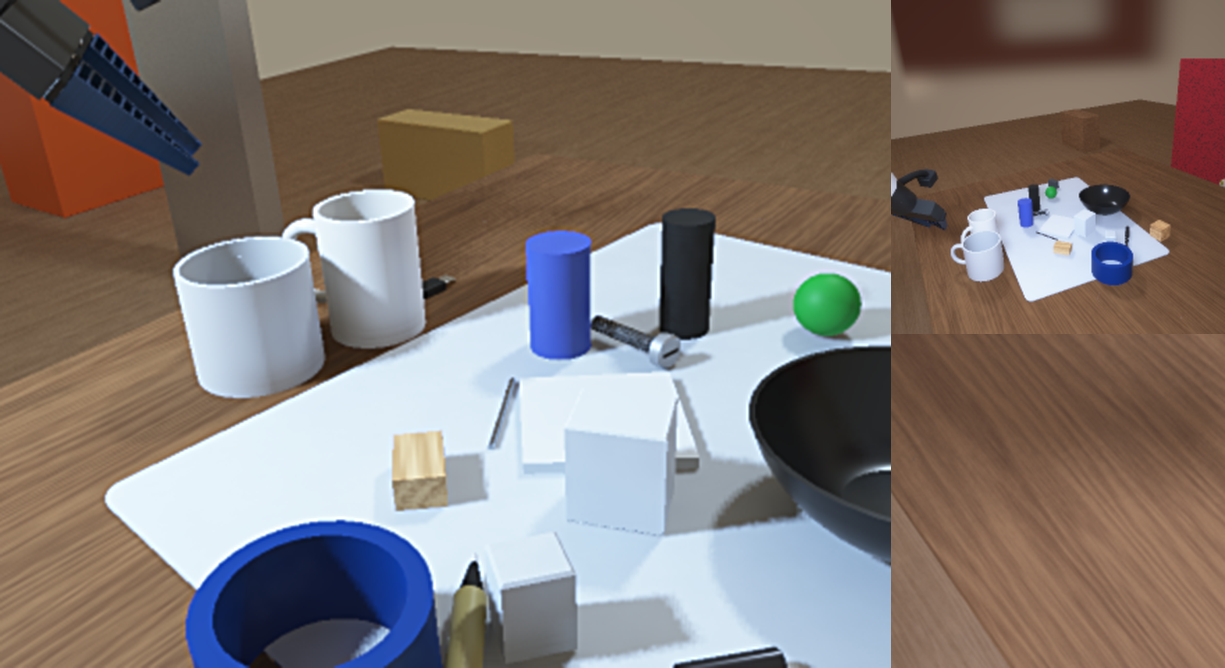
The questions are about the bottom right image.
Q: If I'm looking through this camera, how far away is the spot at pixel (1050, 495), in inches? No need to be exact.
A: About 11 in.
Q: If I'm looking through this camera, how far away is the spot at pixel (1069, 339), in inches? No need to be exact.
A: About 13 in.
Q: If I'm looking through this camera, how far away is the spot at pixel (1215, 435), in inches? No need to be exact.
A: About 11 in.
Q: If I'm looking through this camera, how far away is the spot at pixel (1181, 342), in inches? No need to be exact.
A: About 12 in.
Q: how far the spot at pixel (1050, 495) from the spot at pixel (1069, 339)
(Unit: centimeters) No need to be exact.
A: Best guess: 9 cm.
